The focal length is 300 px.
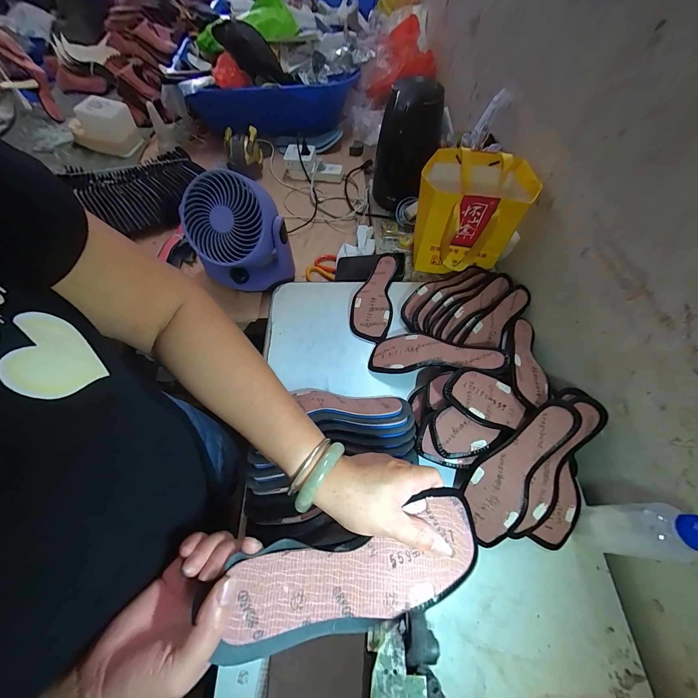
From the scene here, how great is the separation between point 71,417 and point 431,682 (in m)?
0.462

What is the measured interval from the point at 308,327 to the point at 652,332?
0.517 metres

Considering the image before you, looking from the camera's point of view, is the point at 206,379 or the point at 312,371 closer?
the point at 206,379

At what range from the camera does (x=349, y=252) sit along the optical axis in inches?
30.27

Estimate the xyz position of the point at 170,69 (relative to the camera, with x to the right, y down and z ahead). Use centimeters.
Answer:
(-53.4, -83.7, 91.1)

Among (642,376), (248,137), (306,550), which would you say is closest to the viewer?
(306,550)

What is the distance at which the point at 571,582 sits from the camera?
41.1cm

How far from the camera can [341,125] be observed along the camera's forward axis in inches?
43.02

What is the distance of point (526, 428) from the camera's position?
444mm

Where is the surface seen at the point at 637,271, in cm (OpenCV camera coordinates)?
(38.2, -10.2, 40.2)

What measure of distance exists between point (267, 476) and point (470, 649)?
0.332 metres

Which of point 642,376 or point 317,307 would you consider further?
point 317,307

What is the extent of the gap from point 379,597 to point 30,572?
346 mm

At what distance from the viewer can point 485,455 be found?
0.440 metres

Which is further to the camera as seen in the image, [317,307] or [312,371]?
[317,307]

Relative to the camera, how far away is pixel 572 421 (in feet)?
1.385

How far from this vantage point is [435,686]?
25.2 centimetres

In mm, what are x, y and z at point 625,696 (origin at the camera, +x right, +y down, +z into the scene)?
(323, 407, 356)

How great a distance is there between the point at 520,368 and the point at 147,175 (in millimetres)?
995

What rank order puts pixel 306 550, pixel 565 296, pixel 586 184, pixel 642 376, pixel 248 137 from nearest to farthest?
pixel 306 550, pixel 642 376, pixel 586 184, pixel 565 296, pixel 248 137

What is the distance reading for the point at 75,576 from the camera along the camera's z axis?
1.033ft

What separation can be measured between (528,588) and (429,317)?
1.400 ft

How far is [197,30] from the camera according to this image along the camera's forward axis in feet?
3.290
